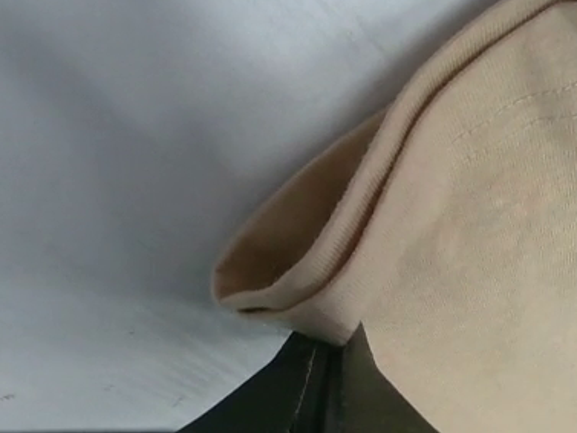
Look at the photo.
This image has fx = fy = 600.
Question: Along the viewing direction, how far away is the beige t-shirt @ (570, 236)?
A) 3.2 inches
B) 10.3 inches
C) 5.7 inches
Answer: C

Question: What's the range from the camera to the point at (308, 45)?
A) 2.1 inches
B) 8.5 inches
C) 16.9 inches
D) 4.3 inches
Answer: D

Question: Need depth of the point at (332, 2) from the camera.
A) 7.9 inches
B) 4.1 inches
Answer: B

